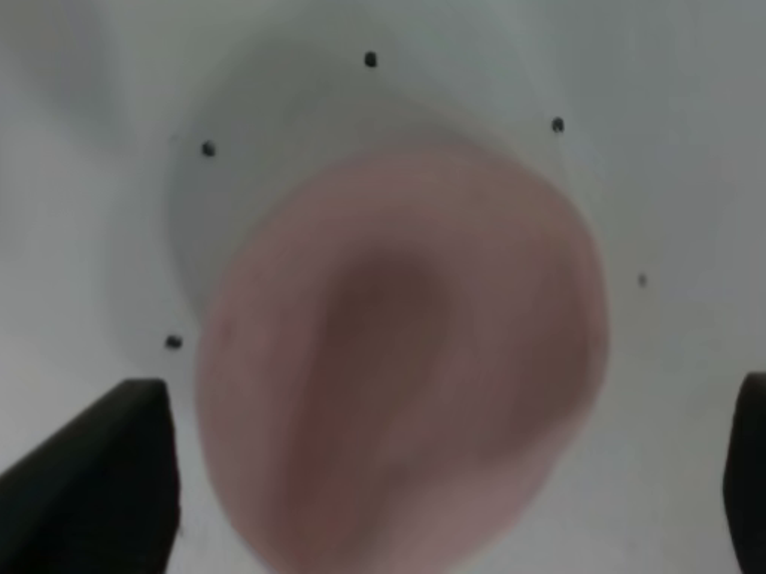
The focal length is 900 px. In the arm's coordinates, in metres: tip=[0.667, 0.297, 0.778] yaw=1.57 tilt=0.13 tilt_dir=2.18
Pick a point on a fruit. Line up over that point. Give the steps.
Fruit: at (400, 358)
Going straight down, the gripper lands at: (421, 307)
Error right in the image: about -0.005 m
Error up in the image: about -0.009 m
Image right, in the arm's axes = (cos(yaw), sin(yaw)) = (cos(1.57), sin(1.57)) = (0.001, 1.000)
Image up, in the arm's axes = (-sin(yaw), cos(yaw)) = (-1.000, 0.001)
Move = error right * image right + error up * image up = -0.005 * (0.001, 1.000) + (-0.009) * (-1.000, 0.001) = (0.009, -0.005) m
New position = tip + move = (0.667, 0.297) + (0.009, -0.005) = (0.676, 0.292) m
Length of the move = sqrt(0.009^2 + (-0.005)^2) = 0.010 m
Lined up before moving (within 0.02 m)? 0.010 < 0.02, so yes
